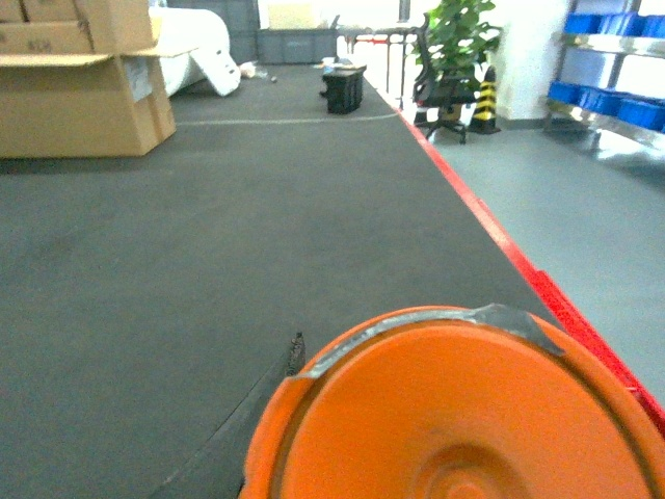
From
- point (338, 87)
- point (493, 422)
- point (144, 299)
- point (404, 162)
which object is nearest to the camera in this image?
point (493, 422)

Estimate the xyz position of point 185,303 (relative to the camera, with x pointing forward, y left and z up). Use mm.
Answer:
(560, 208, -60)

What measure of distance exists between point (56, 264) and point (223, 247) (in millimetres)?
258

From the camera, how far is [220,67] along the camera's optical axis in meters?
1.86

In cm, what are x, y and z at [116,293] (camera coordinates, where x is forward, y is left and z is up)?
(58.3, 31.3, -4.9)

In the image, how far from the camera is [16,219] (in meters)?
0.79

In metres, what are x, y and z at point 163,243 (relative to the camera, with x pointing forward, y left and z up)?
(0.708, 0.300, 0.025)

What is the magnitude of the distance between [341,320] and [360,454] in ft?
1.46

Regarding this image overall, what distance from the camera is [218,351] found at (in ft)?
1.57

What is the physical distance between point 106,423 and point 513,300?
1.613ft

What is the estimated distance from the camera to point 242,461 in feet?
0.26

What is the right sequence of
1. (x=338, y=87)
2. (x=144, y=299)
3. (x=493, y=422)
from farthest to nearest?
1. (x=338, y=87)
2. (x=144, y=299)
3. (x=493, y=422)

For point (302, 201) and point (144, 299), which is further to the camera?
point (302, 201)

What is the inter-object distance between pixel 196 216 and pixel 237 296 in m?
0.30

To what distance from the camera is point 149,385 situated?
437mm

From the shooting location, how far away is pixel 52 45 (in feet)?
3.28

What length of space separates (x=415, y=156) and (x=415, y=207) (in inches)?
12.67

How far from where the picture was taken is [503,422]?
0.08 m

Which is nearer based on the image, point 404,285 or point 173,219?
point 404,285

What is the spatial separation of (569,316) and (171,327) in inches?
19.61

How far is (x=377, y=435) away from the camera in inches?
3.38

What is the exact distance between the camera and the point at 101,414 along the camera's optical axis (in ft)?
1.33

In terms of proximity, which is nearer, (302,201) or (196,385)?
(196,385)
